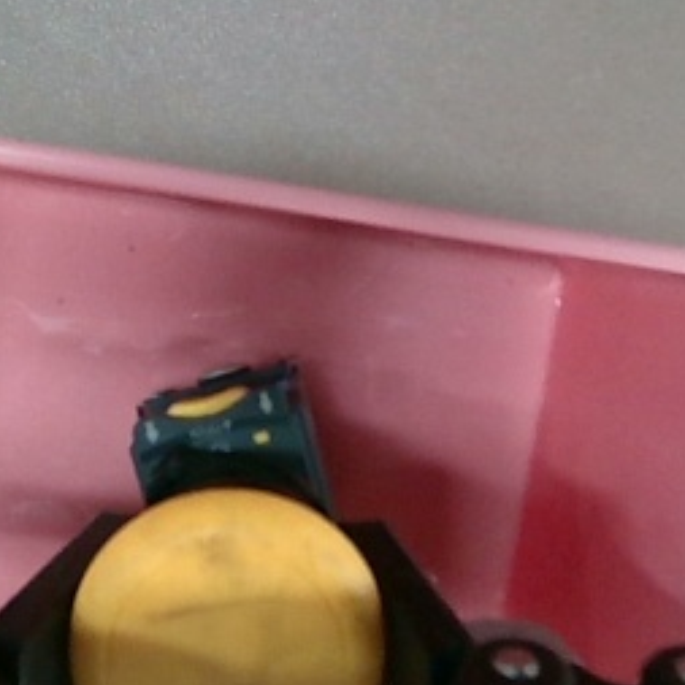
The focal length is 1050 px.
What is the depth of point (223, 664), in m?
0.127
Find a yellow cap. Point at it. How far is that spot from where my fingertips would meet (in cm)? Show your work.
Where the fingertips would meet: pixel (249, 572), depth ≈ 16.4 cm
Yellow cap: pixel (223, 618), depth ≈ 12.7 cm
Ahead = object depth − fingertip depth = 12.7 − 16.4 = -3.7 cm
Right of the fingertips ≈ -0.1 cm
Down from the fingertips ≈ -0.8 cm
Straight-line distance = √(ahead² + right² + down²) = √((-3.7)² + (-0.1)² + (-0.8)²) = 3.8 cm
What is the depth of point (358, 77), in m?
0.206
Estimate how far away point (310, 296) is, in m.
0.208
